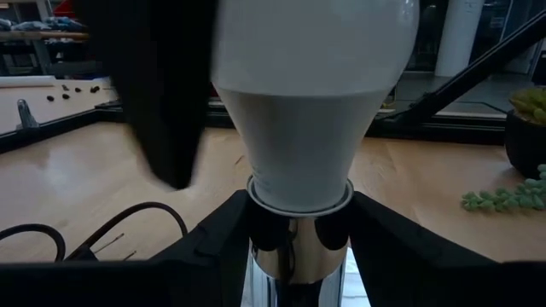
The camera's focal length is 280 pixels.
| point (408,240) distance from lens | 66 millimetres |
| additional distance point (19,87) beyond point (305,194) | 716 millimetres |
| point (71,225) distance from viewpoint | 206 millimetres |
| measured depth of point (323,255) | 94 millimetres |
